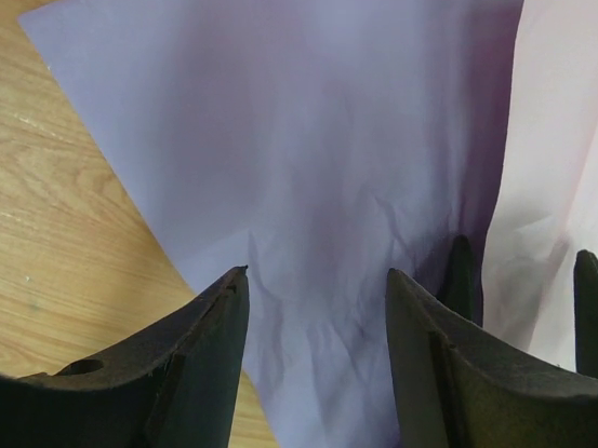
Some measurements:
Query: If I'm looking through this camera, how far away is the lilac paper at pixel (x=307, y=120), in centimetres?
Result: 22.3
Query: Which one is closer to the lens, the spot at pixel (x=570, y=273) or the spot at pixel (x=25, y=268), in this image?
Result: spot at pixel (x=25, y=268)
Query: Work out how far the spot at pixel (x=24, y=180) is from the camera's viewpoint. Use centimetres.
Result: 19.1
Query: Depth to the spot at pixel (x=296, y=100), please. Use centimetres.
Result: 21.9
Query: Report the depth value at the spot at pixel (x=544, y=109). Use centimetres.
Result: 21.5
